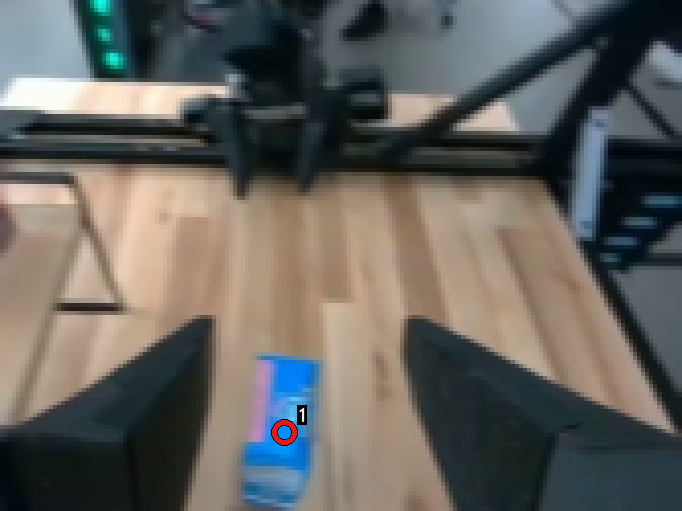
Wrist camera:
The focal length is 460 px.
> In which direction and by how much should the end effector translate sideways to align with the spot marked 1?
left: 0.4 centimetres
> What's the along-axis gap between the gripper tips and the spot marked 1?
12.9 centimetres
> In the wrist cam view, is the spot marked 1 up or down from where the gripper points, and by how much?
down: 13.8 centimetres
